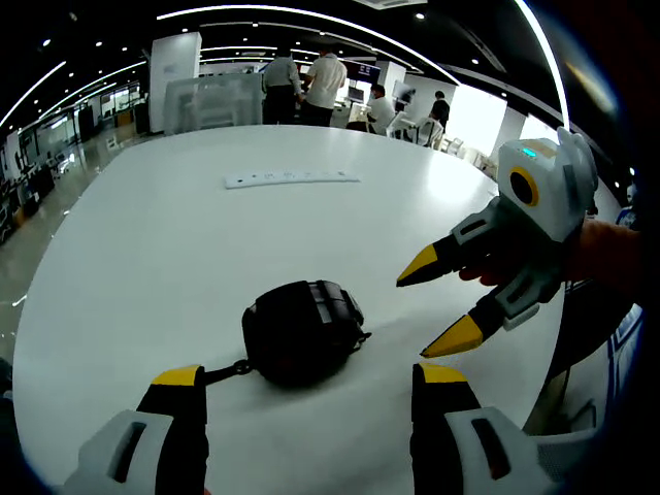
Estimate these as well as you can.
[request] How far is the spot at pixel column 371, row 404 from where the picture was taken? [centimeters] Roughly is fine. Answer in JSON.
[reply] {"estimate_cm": 16}
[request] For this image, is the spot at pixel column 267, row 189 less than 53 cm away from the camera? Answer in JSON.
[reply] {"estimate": true}
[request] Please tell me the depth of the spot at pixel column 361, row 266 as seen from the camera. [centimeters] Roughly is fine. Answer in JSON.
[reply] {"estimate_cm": 27}
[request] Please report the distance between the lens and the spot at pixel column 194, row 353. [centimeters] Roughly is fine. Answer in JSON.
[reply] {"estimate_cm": 16}
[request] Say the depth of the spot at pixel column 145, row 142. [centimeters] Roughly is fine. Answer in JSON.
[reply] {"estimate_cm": 56}
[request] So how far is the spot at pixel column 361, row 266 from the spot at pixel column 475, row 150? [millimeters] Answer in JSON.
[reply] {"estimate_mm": 5053}
